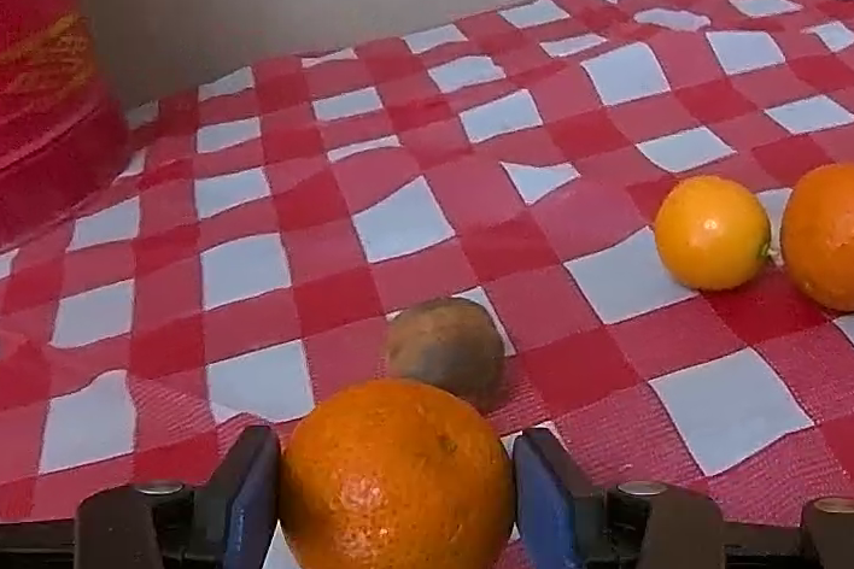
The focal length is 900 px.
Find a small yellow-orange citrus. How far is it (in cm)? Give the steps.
Pixel: (711, 232)
Edges: (712, 175), (712, 293)
Span in pixels = 293 − 175 = 118 px
Real span ≈ 3.2 cm
Depth = focal length × real span ÷ span in pixels = 900 × 3.2 ÷ 118 = 24.4 cm
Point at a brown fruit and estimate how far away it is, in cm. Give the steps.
Pixel: (445, 350)
Edges: (390, 322), (505, 367)
Span in pixels = √((505 − 390)² + (367 − 322)²) = 123 px
Real span ≈ 3.0 cm
Depth = focal length × real span ÷ span in pixels = 900 × 3.0 ÷ 123 = 22.0 cm
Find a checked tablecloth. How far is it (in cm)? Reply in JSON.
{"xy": [823, 121], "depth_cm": 30.6}
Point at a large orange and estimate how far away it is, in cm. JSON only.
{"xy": [397, 494], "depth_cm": 12.9}
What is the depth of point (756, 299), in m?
0.235
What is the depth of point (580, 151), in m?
0.321
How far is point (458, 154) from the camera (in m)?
0.331
